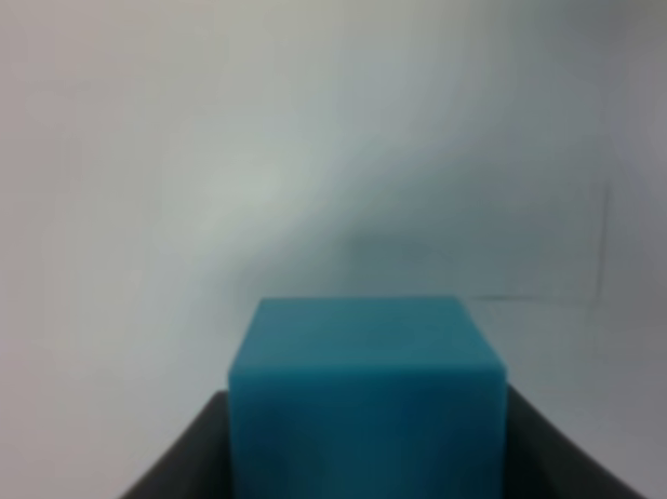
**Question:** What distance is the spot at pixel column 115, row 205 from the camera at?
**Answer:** 17.2 centimeters.

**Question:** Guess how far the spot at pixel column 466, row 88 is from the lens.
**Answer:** 15.9 centimeters.

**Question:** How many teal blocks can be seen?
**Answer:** There is one teal block.

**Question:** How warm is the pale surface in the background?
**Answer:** I can't tell its temperature from a photo.

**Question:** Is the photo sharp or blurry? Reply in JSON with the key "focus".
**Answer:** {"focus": "blurry"}

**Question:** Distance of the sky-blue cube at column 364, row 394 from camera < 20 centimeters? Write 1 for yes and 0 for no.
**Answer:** 1

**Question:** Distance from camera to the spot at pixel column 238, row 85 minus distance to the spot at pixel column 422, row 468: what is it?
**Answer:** 6.2 centimeters.

